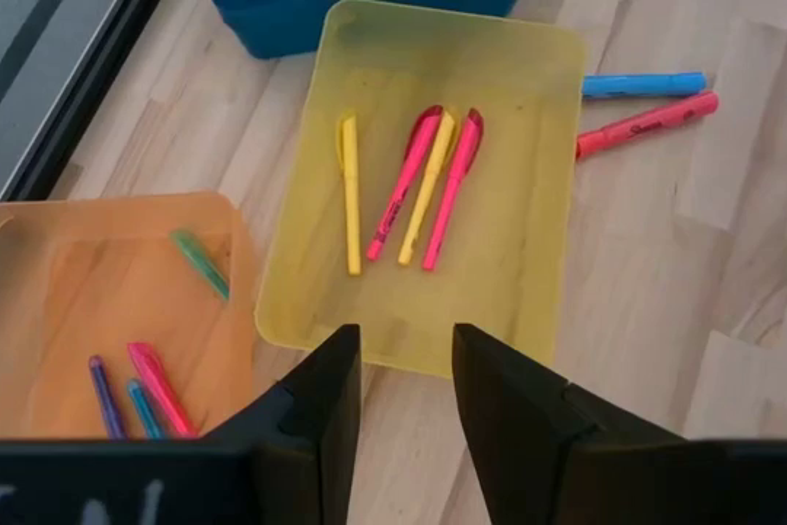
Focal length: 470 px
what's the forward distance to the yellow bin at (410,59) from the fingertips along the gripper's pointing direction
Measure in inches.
13.5 inches
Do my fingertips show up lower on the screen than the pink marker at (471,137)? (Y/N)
Y
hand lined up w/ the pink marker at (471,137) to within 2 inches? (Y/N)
N
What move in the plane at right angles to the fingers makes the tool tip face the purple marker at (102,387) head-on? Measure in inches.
left 8.2 inches / down 5.8 inches
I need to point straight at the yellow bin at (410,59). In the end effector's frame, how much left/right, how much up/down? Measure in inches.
right 1.0 inches / up 3.4 inches
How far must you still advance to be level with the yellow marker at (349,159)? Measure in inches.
11.4 inches
